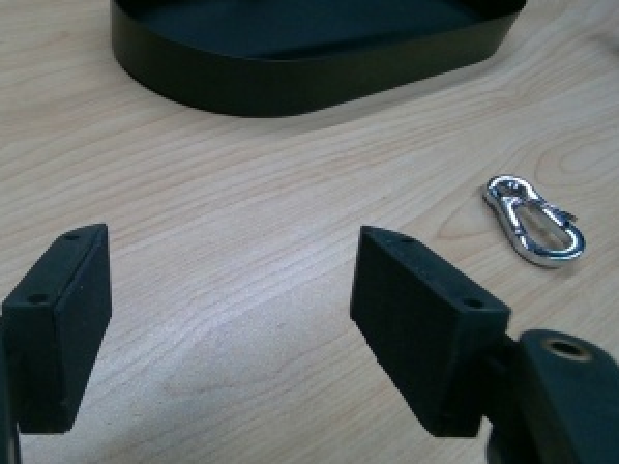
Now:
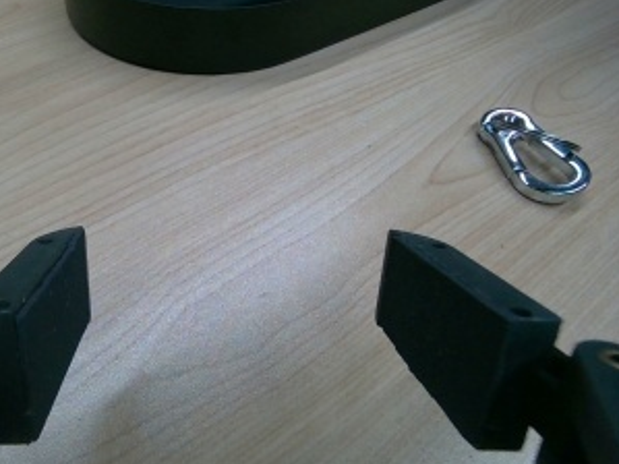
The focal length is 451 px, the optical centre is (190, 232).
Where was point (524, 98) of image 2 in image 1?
[528, 167]
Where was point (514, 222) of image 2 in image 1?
[513, 281]
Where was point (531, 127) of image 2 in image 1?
[532, 195]
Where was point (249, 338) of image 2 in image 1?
[266, 364]
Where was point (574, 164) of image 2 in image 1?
[570, 233]
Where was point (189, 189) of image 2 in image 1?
[217, 221]
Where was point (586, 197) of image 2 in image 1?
[580, 265]
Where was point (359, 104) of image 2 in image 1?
[376, 158]
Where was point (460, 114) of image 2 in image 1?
[468, 177]
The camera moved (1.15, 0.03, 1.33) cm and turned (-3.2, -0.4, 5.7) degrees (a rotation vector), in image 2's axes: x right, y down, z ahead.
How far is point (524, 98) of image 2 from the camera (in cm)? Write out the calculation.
In image 1: (528, 167)
Lens distortion: small
Corrected for the turn = (528, 167) rotated by (3.2, 0.4, -5.7) degrees = (527, 107)
Shift in y = 107 - 98 = 9 px, too small to triangulate
Depth ~ 20.4 cm
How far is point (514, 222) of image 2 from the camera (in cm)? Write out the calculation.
In image 1: (513, 281)
Lens distortion: small
Corrected for the turn = (513, 281) rotated by (3.2, 0.4, -5.7) degrees = (519, 223)
Shift in x = 519 - 514 = 5 px, too small to triangulate
Depth ~ 15.8 cm
